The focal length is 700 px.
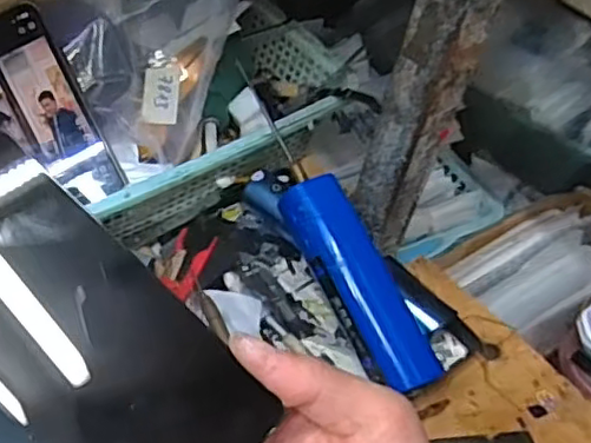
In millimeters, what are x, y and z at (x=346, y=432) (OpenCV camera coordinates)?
(16, 77, 264)

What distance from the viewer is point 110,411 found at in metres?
0.243

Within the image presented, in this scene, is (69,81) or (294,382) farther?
(69,81)

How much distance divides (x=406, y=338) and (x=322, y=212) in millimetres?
85

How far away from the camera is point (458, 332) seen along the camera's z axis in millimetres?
459

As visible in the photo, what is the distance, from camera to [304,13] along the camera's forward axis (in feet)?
2.756

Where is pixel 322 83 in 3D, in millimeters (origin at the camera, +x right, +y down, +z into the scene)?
(14, -97, 518)

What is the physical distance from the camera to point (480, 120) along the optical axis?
0.760 m

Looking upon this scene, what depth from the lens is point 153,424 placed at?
0.798 feet

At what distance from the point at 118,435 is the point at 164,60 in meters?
0.292

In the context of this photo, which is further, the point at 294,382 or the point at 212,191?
the point at 212,191

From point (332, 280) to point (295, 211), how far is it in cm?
4.6

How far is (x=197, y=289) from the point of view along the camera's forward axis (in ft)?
1.397

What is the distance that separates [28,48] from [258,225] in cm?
19.2

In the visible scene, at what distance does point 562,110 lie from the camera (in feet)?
2.530

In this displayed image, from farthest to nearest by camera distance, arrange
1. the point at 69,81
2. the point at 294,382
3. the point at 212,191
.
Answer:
the point at 212,191, the point at 69,81, the point at 294,382

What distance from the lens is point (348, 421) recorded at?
10.34 inches

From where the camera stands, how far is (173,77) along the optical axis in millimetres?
465

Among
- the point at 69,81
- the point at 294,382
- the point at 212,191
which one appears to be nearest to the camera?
the point at 294,382

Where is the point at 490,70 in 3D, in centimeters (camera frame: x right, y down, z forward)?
(18.4, -15.1, 78.0)

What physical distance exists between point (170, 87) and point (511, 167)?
16.41 inches

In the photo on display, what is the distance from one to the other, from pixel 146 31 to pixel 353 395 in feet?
1.109
